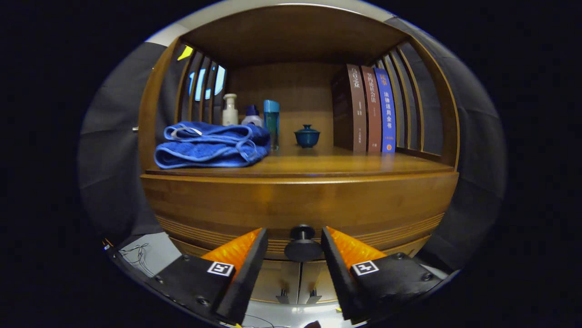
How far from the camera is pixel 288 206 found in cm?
14.2

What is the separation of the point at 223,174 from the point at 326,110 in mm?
423

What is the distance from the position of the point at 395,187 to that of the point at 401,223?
68mm

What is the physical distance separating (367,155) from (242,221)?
9.73 inches

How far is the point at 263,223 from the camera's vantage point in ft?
0.49

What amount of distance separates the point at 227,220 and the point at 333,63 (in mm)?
608

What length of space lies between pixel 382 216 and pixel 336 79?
1.435 feet

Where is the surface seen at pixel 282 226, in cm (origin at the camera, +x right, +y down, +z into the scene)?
(-1.3, 6.8, 14.8)

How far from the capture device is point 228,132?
20.1 cm

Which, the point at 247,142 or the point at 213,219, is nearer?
the point at 213,219

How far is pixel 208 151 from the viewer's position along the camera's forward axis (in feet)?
0.56

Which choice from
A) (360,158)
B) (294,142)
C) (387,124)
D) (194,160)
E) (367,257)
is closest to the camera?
(367,257)

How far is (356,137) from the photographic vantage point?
323mm

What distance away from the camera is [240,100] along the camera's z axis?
440 mm

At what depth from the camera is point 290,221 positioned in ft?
0.48

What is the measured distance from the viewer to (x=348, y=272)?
65 millimetres

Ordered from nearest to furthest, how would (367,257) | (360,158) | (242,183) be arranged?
(367,257) < (242,183) < (360,158)

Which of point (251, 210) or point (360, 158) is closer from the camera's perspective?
point (251, 210)

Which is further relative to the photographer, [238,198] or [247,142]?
[247,142]

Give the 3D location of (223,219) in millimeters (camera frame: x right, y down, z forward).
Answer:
(-81, 65, 149)

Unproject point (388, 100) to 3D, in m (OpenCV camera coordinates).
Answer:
(0.236, -0.199, 0.279)

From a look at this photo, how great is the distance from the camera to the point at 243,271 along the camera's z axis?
6.7cm

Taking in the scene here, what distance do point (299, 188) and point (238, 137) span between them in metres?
0.12
